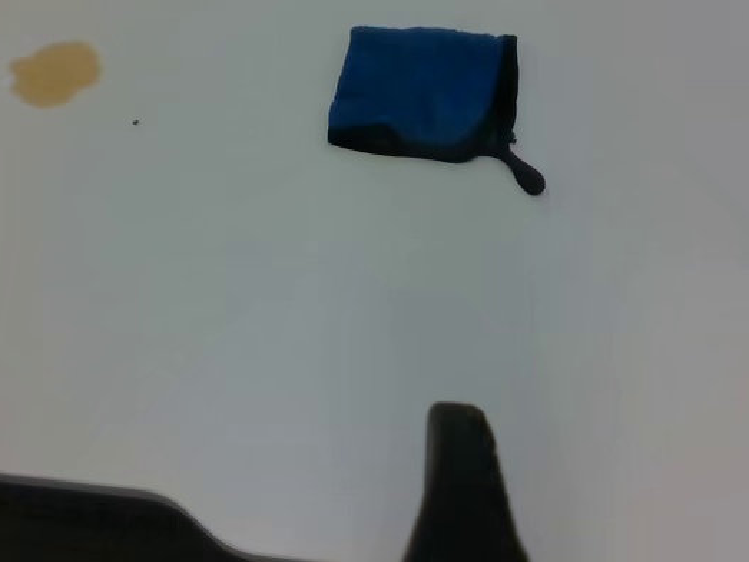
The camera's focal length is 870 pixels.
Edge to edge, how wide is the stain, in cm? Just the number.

6.3

